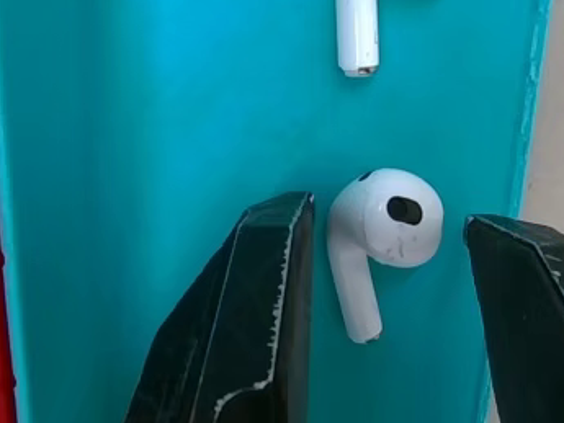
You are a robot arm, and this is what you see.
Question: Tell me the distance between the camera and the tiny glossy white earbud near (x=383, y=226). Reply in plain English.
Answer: From where the picture was taken, the tiny glossy white earbud near (x=383, y=226) is about 97 millimeters away.

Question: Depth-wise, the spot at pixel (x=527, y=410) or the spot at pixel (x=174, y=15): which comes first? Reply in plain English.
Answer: Between the spot at pixel (x=527, y=410) and the spot at pixel (x=174, y=15), the lens is nearest to the spot at pixel (x=527, y=410).

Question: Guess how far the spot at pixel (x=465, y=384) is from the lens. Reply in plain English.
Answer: Looking through the camera, the spot at pixel (x=465, y=384) is about 120 millimeters away.

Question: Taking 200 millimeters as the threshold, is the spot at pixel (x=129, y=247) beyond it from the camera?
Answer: no

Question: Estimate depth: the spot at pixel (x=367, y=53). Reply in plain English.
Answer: In this image, the depth of the spot at pixel (x=367, y=53) is roughly 97 millimeters.

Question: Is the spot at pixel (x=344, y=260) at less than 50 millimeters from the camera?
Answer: no

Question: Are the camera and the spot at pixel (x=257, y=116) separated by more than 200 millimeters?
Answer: no

